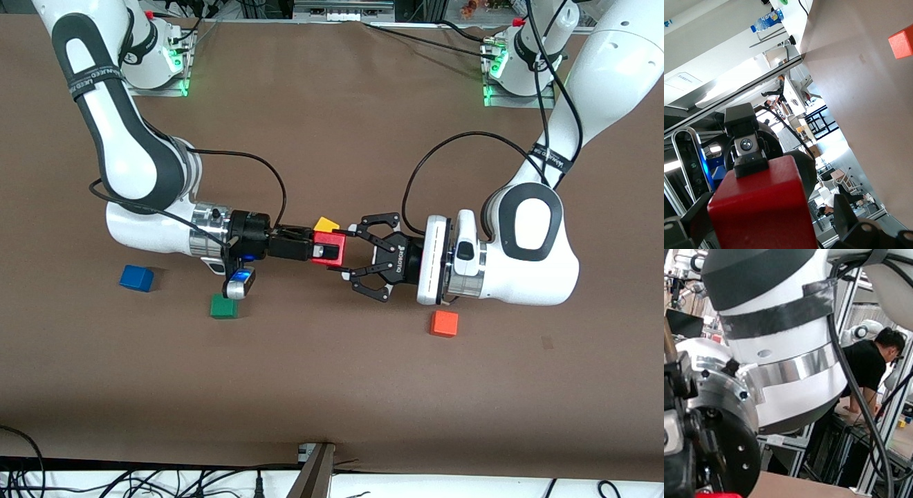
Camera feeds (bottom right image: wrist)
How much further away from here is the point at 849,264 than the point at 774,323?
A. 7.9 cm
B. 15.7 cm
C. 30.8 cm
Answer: A
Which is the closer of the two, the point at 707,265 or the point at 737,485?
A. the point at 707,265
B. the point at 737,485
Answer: B
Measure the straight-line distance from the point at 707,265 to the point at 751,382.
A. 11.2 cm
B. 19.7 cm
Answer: A
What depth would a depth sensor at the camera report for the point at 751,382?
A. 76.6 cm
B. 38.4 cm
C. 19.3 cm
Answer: B
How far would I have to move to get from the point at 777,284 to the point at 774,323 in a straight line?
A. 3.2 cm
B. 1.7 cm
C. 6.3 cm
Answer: A
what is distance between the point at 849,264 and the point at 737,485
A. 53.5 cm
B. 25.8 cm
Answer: B
